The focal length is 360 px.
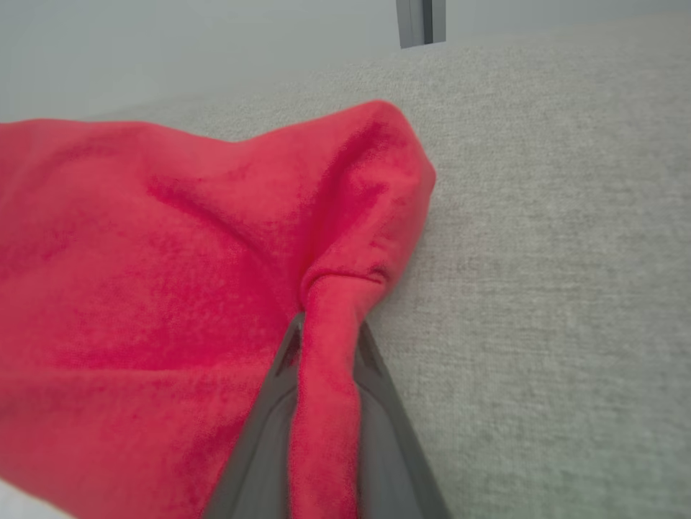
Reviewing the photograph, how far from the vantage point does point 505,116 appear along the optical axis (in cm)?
15.9

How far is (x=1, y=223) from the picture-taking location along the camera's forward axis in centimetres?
10.1

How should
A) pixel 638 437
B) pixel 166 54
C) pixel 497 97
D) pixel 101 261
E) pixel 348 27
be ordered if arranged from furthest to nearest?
pixel 166 54 → pixel 348 27 → pixel 497 97 → pixel 101 261 → pixel 638 437

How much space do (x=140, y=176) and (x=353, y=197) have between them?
6.4cm

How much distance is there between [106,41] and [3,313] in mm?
754

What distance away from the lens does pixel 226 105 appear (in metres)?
0.255

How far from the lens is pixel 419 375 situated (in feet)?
0.291

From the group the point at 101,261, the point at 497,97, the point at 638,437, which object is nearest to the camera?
the point at 638,437

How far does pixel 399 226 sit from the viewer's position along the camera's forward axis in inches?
3.56

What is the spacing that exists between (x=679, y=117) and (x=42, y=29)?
3.020 feet

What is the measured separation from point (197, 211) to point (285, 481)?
0.234 ft

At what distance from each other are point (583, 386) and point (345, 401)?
0.180ft

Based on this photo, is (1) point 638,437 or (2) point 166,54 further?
(2) point 166,54

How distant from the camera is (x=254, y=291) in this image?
3.63 inches

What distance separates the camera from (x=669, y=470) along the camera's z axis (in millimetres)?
68

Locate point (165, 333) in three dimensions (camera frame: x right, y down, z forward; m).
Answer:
(-0.047, 0.019, 0.089)

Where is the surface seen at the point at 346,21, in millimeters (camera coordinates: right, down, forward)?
(0, -346, 543)

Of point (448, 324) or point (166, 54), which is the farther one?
point (166, 54)

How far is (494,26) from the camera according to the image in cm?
50.6

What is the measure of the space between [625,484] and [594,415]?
0.013 meters

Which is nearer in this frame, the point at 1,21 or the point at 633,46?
the point at 633,46

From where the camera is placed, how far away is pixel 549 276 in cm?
10.0

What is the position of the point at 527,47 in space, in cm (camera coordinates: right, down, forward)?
(10.3, -11.9, 21.6)
